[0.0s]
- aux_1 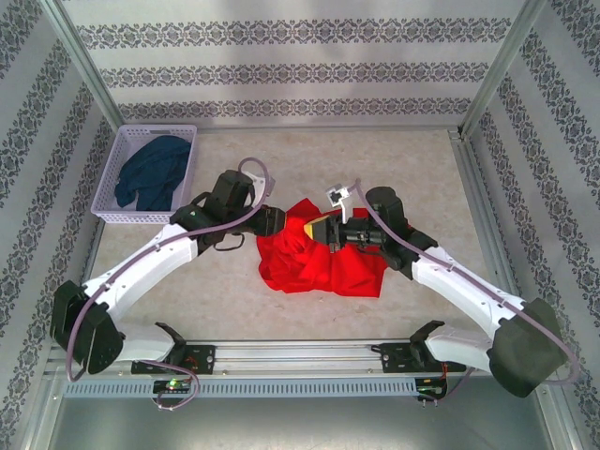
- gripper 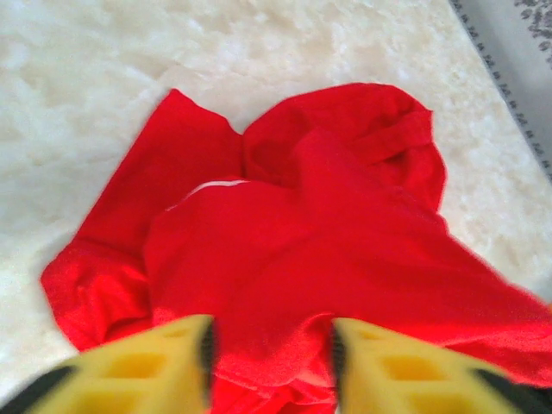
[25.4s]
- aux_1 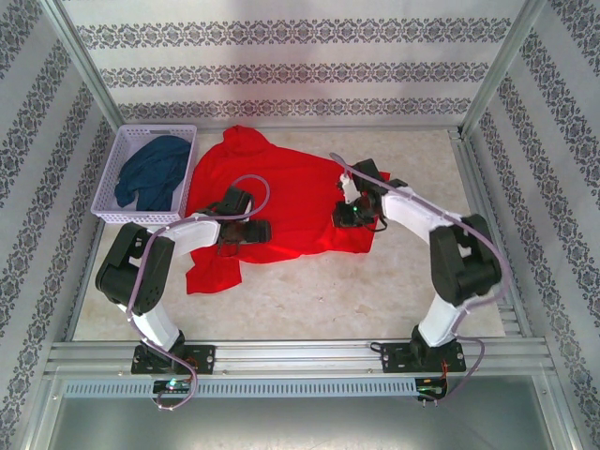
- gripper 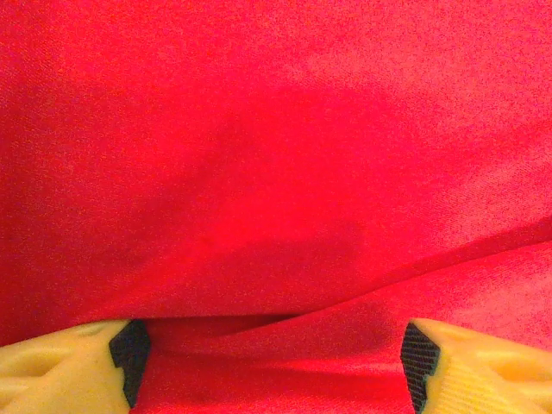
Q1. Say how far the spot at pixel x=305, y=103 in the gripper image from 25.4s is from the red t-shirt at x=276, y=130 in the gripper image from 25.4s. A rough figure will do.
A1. 1 centimeter.

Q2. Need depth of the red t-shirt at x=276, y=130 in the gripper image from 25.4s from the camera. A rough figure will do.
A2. 9 centimeters.

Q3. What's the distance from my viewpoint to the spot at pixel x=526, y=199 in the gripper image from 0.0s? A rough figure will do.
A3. 48 centimeters.

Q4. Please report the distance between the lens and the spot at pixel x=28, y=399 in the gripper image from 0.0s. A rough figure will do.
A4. 5 centimeters.

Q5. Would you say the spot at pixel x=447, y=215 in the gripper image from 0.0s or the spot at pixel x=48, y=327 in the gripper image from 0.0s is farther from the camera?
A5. The spot at pixel x=447, y=215 in the gripper image from 0.0s.

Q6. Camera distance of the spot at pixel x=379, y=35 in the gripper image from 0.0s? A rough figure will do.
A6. 45 centimeters.

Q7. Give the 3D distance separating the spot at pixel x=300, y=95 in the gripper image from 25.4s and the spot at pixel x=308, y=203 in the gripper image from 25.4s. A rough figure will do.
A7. 3 centimeters.

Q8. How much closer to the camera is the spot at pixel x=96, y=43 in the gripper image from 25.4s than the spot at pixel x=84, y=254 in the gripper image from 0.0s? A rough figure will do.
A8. 14 centimeters.

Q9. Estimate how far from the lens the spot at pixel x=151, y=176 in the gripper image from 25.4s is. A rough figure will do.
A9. 9 centimeters.

